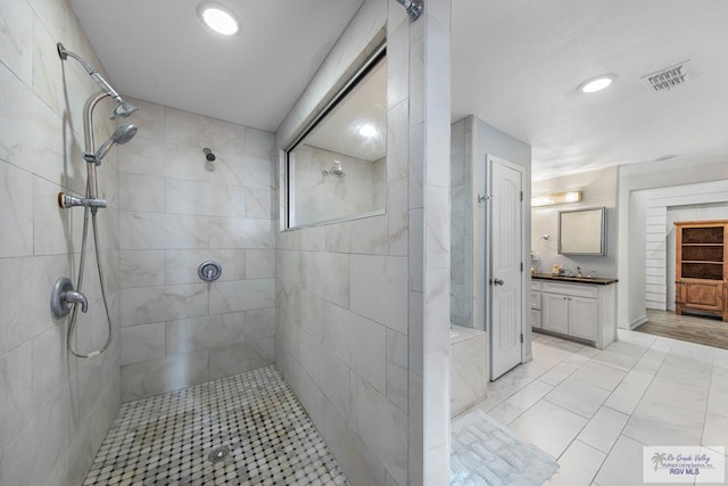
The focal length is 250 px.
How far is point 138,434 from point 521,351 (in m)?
3.35

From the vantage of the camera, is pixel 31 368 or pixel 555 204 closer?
pixel 31 368

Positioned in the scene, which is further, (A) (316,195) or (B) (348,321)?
(A) (316,195)

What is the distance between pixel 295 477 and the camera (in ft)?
4.47

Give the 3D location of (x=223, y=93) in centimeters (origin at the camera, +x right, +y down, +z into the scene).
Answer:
(-108, -114, 192)

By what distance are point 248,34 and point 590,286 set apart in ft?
14.0

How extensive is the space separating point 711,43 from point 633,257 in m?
3.64

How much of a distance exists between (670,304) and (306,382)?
7.23 metres

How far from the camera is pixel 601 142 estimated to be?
2697mm

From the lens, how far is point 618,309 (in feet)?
12.2

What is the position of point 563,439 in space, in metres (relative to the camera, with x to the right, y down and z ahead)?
(1.31, 1.30, 1.65)

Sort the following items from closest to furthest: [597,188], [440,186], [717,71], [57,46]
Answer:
[440,186] < [57,46] < [717,71] < [597,188]

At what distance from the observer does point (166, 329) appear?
2.09 m

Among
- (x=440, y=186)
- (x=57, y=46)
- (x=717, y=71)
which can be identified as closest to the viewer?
(x=440, y=186)

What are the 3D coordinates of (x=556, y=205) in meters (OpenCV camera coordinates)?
(3.09, -0.60, 4.02)

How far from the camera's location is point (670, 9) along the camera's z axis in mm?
1190

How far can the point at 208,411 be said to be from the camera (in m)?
1.88

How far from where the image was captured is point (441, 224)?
0.94 metres

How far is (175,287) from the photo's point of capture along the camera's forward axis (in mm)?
2125

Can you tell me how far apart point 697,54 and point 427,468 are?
2613 mm

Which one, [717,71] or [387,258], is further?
[717,71]

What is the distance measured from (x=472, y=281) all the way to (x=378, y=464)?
61.8 inches

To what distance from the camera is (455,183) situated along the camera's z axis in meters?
2.37
